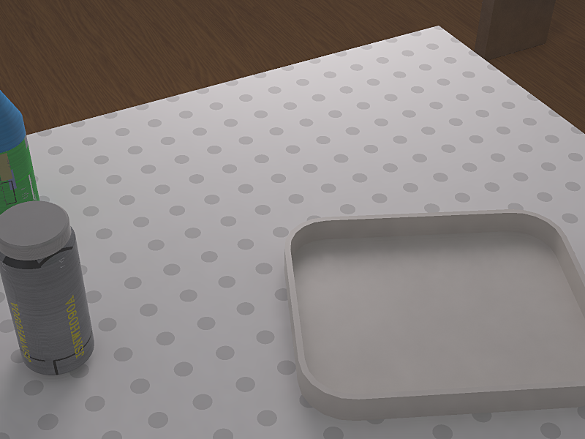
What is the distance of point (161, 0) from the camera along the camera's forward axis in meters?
2.688

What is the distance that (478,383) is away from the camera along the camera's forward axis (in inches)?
30.66

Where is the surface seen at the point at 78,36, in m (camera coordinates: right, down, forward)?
(-0.591, -0.506, 2.516)

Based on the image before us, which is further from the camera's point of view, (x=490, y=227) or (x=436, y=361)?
(x=490, y=227)

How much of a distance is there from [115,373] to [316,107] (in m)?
0.457

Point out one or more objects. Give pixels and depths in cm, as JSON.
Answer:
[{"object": "jar", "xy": [44, 287], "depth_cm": 70.8}]

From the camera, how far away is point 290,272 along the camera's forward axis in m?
0.843

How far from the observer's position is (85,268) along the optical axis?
0.882 m

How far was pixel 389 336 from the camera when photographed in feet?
2.685

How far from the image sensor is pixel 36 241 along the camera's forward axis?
0.687 meters

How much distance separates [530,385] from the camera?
747 millimetres

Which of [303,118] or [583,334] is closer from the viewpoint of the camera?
[583,334]

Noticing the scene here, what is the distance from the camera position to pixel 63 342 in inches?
29.57

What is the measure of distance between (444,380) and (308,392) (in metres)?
0.120

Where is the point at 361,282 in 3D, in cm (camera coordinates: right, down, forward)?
(6.6, 6.0, 87.0)

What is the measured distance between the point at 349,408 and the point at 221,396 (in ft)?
0.361

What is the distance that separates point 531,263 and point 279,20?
1.843 meters
